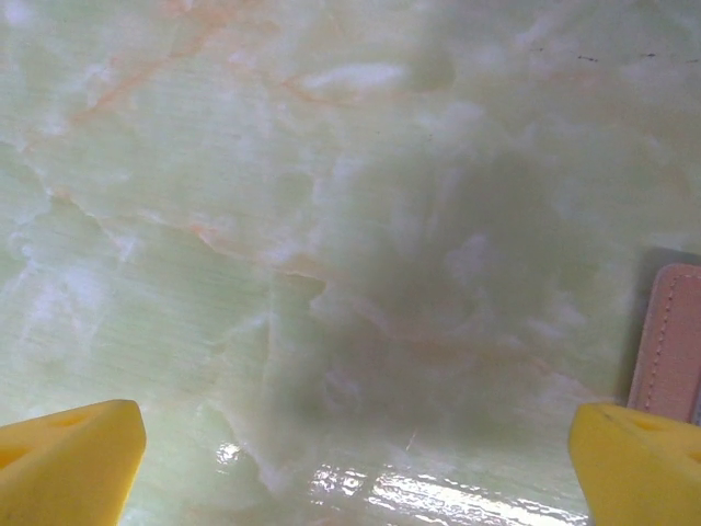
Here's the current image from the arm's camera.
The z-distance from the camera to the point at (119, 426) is 8.4 centimetres.
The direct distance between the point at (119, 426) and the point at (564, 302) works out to 11.4 centimetres.
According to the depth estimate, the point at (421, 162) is 12.5 centimetres from the camera.
